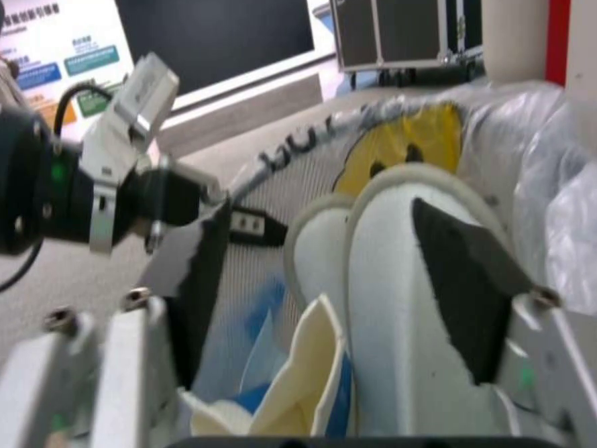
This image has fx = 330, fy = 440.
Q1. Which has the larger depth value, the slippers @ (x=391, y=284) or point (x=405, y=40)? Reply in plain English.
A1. Comparing the slippers @ (x=391, y=284) with point (x=405, y=40), the object at greater depth is point (x=405, y=40).

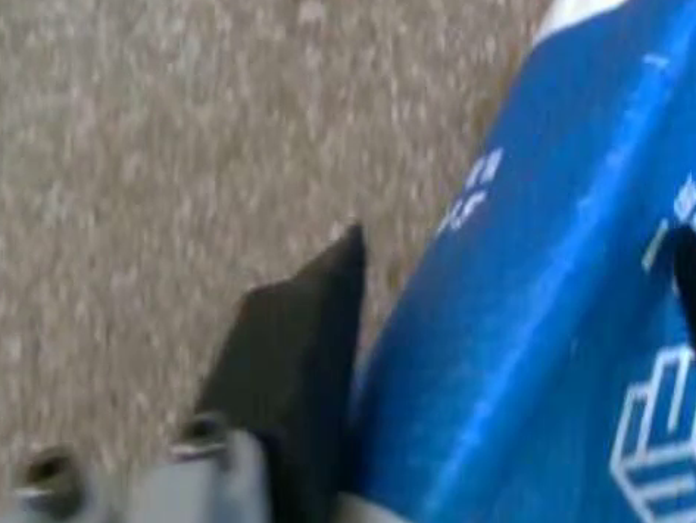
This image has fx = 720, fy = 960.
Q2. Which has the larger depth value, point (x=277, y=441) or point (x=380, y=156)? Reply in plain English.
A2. Comparing point (x=277, y=441) with point (x=380, y=156), the object at greater depth is point (x=380, y=156).

